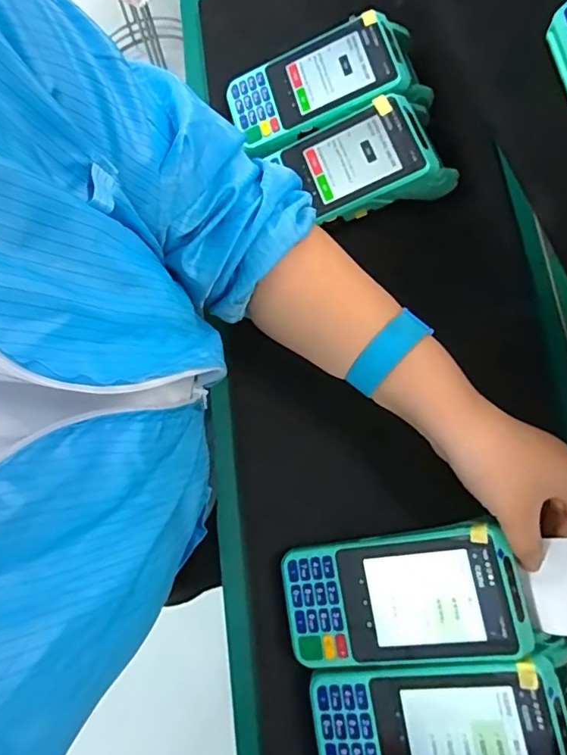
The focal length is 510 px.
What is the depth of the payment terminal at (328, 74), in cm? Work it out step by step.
Opposite edges: (230, 115), (408, 40)
Real size ≈ 16.5 cm
Size in the image = √((408 - 230)² + (115 - 40)²) = 193 px
Depth = focal length × real size / size in the image = 510 × 16.5 / 193 = 43.6 cm
